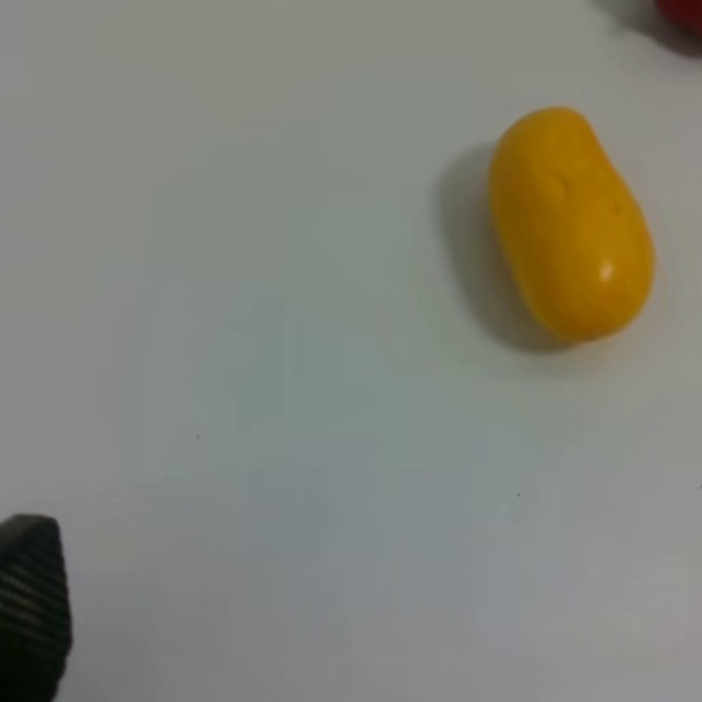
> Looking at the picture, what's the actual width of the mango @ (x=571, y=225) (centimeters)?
A gripper closing on the mango @ (x=571, y=225) needs an opening of about 5.8 cm.
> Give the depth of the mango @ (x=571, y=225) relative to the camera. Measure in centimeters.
The mango @ (x=571, y=225) is at a depth of 35.9 cm.
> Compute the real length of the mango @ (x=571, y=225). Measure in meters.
The object referred to as the mango @ (x=571, y=225) is roughly 0.102 m long.
